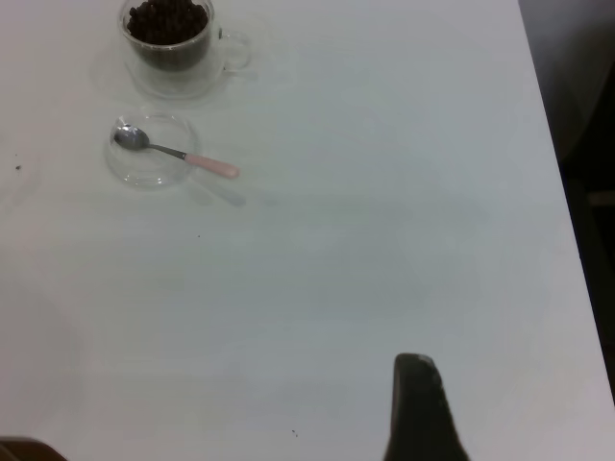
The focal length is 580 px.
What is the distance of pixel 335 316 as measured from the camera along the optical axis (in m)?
0.485

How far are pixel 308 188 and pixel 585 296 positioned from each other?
0.257 metres

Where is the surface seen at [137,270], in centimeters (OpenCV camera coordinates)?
(-14.0, 2.9, 49.9)

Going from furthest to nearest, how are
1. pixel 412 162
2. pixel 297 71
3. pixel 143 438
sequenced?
pixel 297 71
pixel 412 162
pixel 143 438

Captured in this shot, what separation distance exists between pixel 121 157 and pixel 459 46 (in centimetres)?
37.3

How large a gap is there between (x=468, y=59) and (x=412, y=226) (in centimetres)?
22.0

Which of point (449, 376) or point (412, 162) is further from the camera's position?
point (412, 162)

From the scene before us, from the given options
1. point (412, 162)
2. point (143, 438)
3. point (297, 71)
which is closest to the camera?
point (143, 438)

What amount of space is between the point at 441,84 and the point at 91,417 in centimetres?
45.3

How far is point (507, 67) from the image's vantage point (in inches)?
24.56

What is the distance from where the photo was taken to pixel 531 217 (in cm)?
53.7

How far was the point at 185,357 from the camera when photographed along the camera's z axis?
0.465m

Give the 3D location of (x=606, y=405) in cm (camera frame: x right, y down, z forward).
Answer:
(23.7, 13.2, 45.9)

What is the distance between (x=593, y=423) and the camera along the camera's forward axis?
0.452 metres

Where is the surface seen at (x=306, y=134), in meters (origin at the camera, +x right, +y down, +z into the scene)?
(0.003, -0.099, 0.573)

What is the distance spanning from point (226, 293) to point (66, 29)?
1.162 ft

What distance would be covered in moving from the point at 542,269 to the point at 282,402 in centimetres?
25.2

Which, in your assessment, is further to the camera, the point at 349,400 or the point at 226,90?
the point at 226,90

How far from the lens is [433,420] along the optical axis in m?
0.096

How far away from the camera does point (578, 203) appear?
868mm

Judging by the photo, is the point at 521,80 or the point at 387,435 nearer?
the point at 387,435

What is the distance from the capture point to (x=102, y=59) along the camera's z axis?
0.610m

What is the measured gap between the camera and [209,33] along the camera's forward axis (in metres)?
0.554
